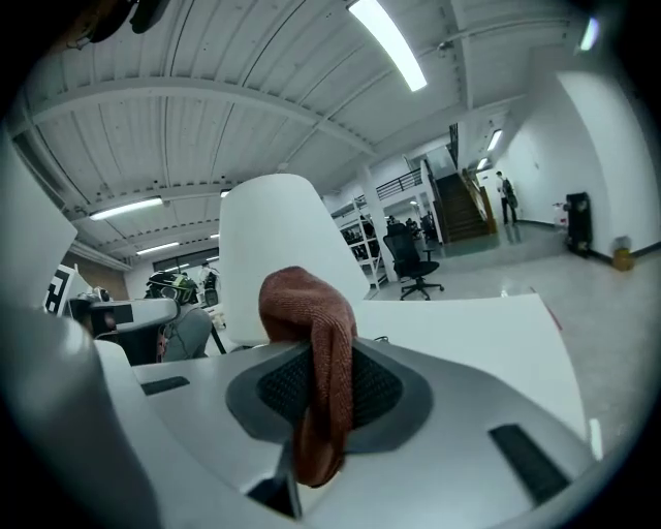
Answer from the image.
Prompt: Point to the cloth, then give the depth in meters.
Response: x=315, y=356, 0.08 m

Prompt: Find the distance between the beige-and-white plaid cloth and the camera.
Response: I can't find the beige-and-white plaid cloth in this picture.

